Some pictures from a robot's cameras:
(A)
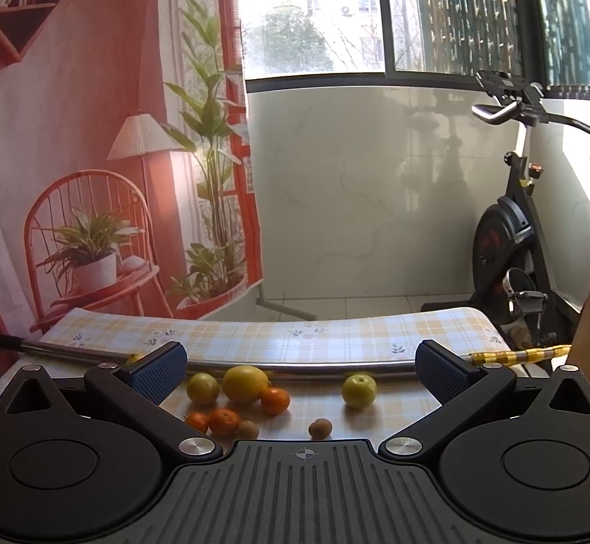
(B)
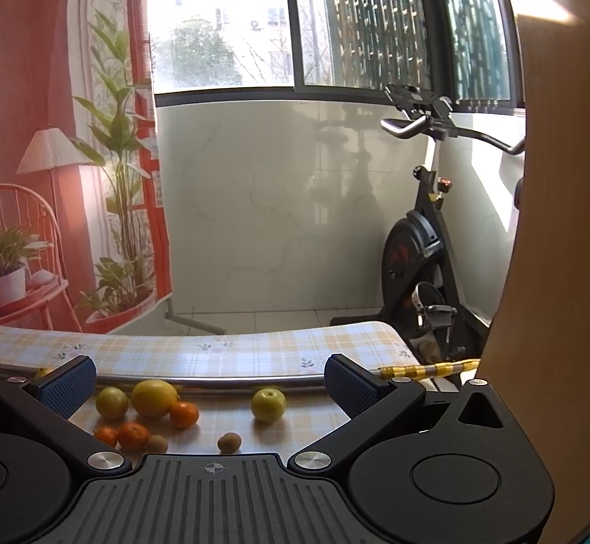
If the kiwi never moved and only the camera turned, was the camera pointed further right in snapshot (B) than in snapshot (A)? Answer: Yes.
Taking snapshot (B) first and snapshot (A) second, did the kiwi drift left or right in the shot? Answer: Right.
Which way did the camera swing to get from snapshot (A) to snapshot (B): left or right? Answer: Right.
